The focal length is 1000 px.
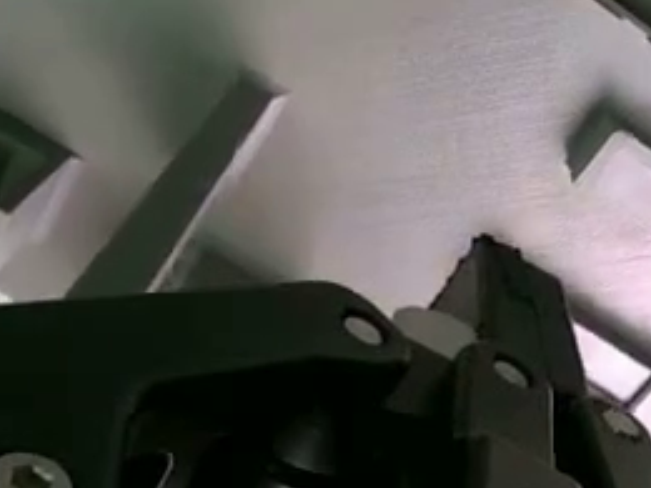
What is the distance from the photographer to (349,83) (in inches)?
9.58

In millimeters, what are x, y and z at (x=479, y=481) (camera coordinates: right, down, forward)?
(15, 23, 92)

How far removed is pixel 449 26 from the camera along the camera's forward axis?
0.235 metres

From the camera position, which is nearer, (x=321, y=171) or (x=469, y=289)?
(x=469, y=289)

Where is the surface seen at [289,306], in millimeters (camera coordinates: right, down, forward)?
(-4, 7, 115)

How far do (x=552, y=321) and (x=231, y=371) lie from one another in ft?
0.204

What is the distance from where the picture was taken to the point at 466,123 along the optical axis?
243 millimetres

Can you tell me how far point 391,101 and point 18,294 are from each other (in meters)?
0.117

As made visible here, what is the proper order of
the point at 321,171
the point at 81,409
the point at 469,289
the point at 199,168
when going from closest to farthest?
1. the point at 81,409
2. the point at 469,289
3. the point at 199,168
4. the point at 321,171

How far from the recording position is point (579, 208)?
9.76 inches

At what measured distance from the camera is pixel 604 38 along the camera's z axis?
0.756 ft

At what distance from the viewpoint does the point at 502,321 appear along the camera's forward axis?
0.138m

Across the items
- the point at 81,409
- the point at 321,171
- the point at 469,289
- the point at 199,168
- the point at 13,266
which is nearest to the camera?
the point at 81,409

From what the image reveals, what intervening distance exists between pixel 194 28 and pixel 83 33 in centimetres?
2.7

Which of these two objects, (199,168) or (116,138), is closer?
(199,168)

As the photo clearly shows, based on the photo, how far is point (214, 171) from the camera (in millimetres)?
199

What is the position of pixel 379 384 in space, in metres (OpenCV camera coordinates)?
(0.006, 0.016, 0.114)

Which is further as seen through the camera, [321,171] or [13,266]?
[13,266]

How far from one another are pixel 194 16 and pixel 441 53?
5.8cm

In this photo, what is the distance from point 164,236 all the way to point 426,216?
98 mm

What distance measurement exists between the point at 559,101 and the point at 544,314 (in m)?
0.103

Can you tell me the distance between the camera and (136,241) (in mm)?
165

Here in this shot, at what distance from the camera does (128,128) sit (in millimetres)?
256
